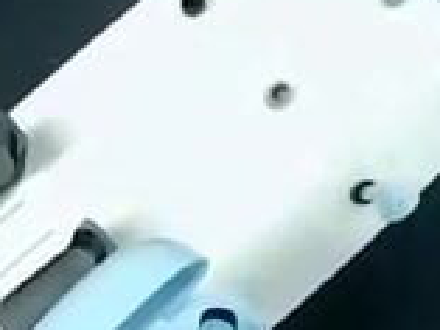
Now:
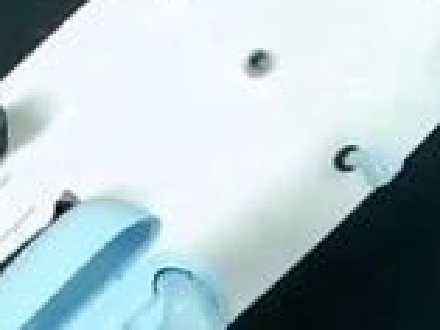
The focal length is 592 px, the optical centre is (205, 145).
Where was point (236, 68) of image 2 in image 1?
[257, 99]
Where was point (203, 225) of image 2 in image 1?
[226, 255]
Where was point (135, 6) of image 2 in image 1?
[156, 34]
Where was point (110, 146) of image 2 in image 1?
[128, 174]
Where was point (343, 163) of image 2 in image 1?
[360, 197]
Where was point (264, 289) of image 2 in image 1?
[280, 317]
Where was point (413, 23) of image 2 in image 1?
[431, 59]
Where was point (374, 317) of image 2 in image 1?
out of view
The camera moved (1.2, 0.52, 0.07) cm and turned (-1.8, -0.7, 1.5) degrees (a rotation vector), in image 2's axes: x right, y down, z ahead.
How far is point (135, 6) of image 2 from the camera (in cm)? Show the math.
Match in image 1: (156, 34)
Lens distortion: small
Without the rotation = (156, 34) rotated by (1.8, 0.7, -1.5) degrees = (160, 16)
Parallax in x = 160 - 135 = 25 px
Pixels from centre = 160 - 205 = -45 px
Depth = (focal length × move right - pixels from centre × move ahead) / parallax = (592 × 1.2 - (-45) × 0.07) / 25 = (710.4 - (-3.15)) / 25 = 713.55 / 25 = 28.5 cm
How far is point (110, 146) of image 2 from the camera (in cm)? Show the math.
Match in image 1: (128, 174)
Lens distortion: small
Without the rotation = (128, 174) rotated by (1.8, 0.7, -1.5) degrees = (136, 157)
Parallax in x = 136 - 110 = 26 px
Pixels from centre = 136 - 205 = -69 px
Depth = (focal length × move right - pixels from centre × move ahead) / parallax = (592 × 1.2 - (-69) × 0.07) / 26 = (710.4 - (-4.83)) / 26 = 715.23 / 26 = 27.5 cm
